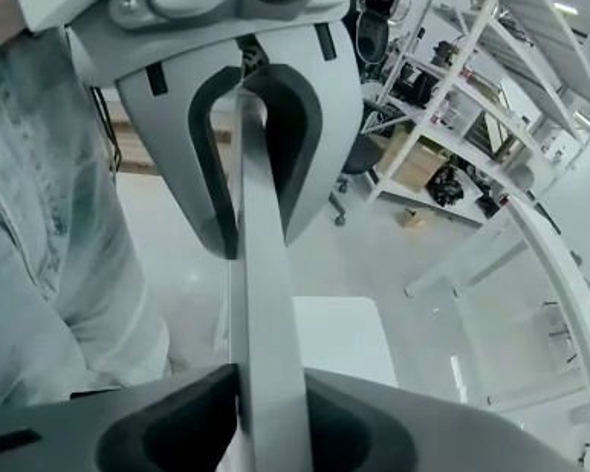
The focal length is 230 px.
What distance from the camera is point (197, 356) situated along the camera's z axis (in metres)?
0.761

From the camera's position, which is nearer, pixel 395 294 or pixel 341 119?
pixel 341 119

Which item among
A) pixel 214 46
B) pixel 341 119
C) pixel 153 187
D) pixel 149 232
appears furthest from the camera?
pixel 153 187

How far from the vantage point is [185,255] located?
978 mm

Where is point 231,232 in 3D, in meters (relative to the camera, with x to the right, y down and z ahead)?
(-0.030, -0.002, 0.106)

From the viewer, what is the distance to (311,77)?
0.084 meters

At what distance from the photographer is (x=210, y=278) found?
96.1cm

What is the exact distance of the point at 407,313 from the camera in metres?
1.249

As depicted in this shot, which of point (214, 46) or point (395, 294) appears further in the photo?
point (395, 294)

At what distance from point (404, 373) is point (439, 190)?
148.0 centimetres

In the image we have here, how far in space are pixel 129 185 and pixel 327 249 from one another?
1.213 meters

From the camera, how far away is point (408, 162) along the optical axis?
166.2 centimetres

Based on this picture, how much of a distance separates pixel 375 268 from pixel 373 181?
777mm

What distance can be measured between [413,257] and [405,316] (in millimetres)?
511

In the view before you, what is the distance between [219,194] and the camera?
96 mm

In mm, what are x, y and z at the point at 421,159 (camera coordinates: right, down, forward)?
(946, -569, 1617)

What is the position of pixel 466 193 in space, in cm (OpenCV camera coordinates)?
(155.3, -39.5, 187.1)

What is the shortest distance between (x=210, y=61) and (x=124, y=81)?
3.3 centimetres

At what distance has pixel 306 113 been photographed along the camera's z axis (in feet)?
0.317

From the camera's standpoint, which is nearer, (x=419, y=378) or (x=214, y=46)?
(x=214, y=46)

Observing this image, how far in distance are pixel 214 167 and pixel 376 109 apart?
1.577m

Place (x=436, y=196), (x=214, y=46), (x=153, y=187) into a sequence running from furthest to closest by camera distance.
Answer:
(x=436, y=196) → (x=153, y=187) → (x=214, y=46)

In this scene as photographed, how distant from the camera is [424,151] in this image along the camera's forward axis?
1.571 m
